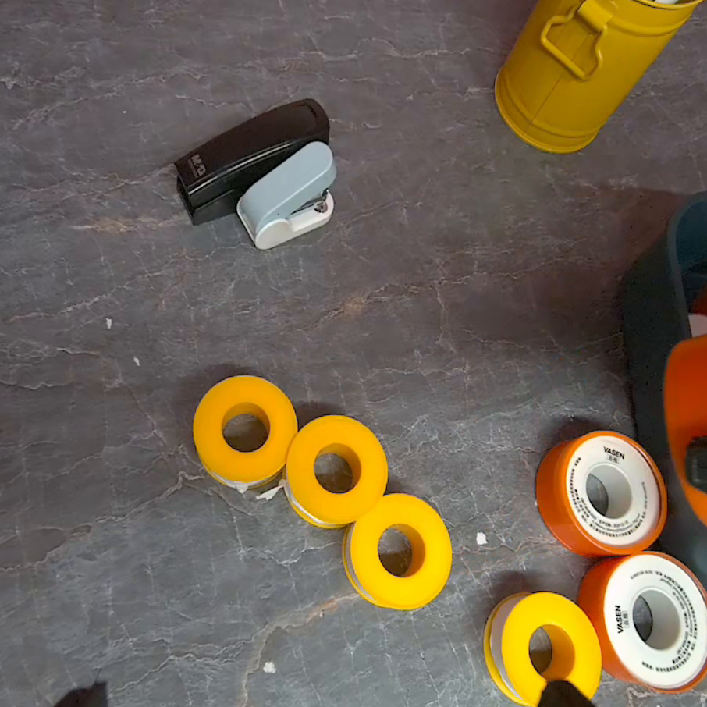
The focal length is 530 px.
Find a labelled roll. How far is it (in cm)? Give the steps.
Pixel: (598, 485)
Endpoints: (536, 498), (664, 488)
Size in pixels = √((664 - 536)² + (498 - 488)²) = 128 px
True size ≈ 7.8 cm
Distance = focal length · true size / size in pixels = 530 · 7.8 / 128 = 32.3 cm
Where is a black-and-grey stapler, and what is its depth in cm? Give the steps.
Pixel: (250, 150)
Endpoints: (182, 198), (326, 114)
Size in pixels = √((326 - 182)² + (198 - 114)²) = 167 px
True size ≈ 10.3 cm
Distance = focal length · true size / size in pixels = 530 · 10.3 / 167 = 32.7 cm
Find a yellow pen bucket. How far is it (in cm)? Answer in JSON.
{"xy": [593, 37], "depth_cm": 33.1}
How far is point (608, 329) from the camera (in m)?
0.38
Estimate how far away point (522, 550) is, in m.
0.33
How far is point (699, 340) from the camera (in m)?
0.19
